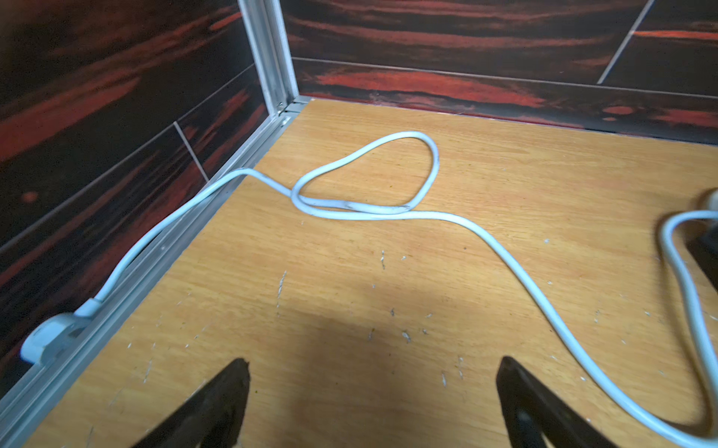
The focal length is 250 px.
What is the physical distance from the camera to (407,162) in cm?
30.0

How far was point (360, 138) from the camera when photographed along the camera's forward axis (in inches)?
13.26

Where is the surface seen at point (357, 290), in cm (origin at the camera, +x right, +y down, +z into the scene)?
(-0.8, 4.7, 19.9)

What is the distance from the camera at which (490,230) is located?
0.771 feet

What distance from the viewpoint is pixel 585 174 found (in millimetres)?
284

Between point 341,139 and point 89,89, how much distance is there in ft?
0.77

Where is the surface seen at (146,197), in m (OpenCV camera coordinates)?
(-0.241, -0.030, 0.273)

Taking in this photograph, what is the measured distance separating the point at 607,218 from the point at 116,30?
48.0 cm

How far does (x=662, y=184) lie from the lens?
272mm

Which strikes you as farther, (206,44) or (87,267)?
(206,44)

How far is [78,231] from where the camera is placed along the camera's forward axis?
0.22m

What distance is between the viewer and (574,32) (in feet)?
0.93

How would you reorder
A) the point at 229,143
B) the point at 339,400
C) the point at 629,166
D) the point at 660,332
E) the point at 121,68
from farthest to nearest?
1. the point at 229,143
2. the point at 629,166
3. the point at 121,68
4. the point at 660,332
5. the point at 339,400

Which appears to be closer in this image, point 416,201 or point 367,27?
point 416,201

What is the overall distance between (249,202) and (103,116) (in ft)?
0.45

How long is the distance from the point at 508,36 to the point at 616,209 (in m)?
0.22

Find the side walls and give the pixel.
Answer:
(45, 276)

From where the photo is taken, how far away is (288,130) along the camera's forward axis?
0.35 metres
